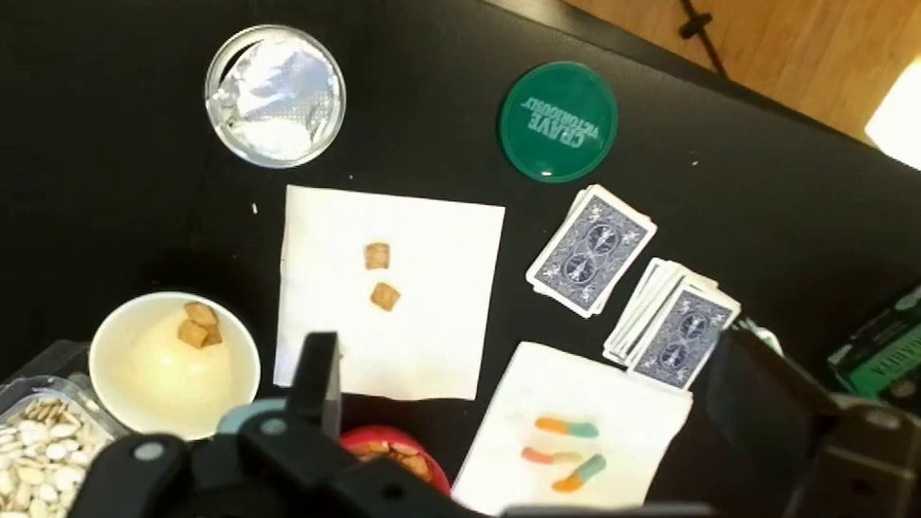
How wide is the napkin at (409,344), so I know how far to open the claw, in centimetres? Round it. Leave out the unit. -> 16
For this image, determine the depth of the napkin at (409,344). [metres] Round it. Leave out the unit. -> 0.57
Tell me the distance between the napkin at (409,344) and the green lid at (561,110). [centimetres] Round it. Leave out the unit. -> 22
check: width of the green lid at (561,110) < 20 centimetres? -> yes
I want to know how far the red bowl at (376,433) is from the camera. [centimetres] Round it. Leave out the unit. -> 57
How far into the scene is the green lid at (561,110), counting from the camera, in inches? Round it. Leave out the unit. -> 20
